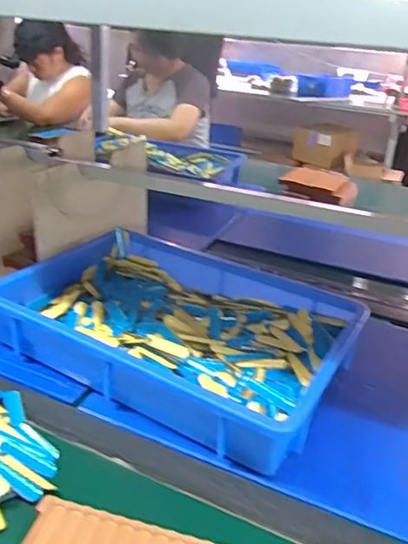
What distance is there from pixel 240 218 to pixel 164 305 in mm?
533

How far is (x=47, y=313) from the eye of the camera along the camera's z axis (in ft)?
2.350

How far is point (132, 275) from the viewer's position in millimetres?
826

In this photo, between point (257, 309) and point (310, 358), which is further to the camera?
point (257, 309)

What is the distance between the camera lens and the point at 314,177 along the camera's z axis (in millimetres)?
1364

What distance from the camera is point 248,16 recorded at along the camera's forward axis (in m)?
0.515

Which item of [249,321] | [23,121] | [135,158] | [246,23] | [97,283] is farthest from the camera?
[23,121]

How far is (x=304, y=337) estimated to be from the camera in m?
0.687

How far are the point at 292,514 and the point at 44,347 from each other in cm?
34.6

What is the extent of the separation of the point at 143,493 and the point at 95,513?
51mm

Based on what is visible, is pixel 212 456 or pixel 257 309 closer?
pixel 212 456

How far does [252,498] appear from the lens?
0.501 m

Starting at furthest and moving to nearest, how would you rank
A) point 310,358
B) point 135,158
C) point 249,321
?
point 135,158 > point 249,321 > point 310,358

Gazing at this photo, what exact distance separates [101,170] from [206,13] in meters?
0.372

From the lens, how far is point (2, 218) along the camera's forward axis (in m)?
0.838

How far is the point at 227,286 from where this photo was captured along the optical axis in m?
0.811

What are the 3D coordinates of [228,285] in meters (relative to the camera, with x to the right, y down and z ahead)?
(0.037, 0.019, 0.811)

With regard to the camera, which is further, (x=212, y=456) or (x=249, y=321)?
(x=249, y=321)

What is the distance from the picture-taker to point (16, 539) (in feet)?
1.531

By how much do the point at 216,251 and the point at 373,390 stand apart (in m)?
0.466

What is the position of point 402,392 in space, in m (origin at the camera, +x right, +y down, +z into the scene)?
(0.260, 0.155, 0.706)

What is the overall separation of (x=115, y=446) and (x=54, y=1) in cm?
47.0

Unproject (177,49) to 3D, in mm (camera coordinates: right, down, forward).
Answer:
(-95, -808, 1820)
